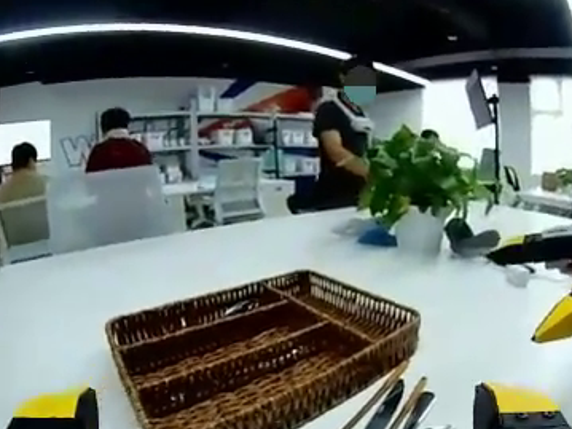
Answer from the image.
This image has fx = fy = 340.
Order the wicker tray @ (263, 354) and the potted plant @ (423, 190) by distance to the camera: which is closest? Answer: The closer one is the wicker tray.
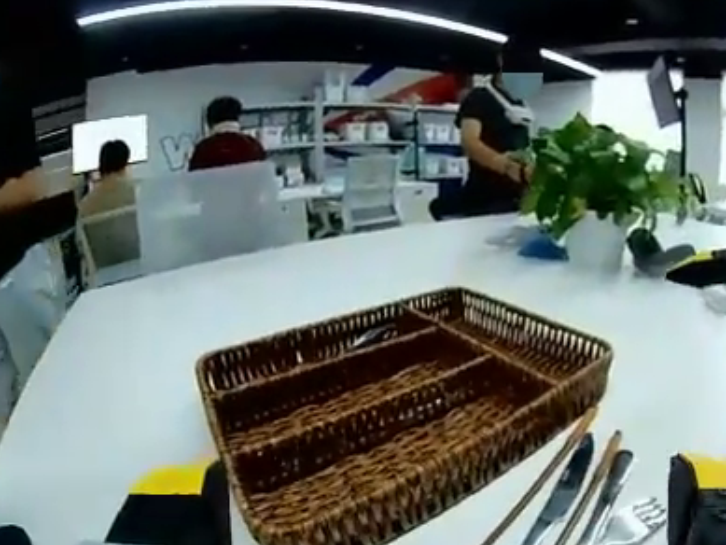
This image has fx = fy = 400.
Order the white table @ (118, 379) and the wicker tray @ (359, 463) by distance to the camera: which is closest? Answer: The closer one is the wicker tray.
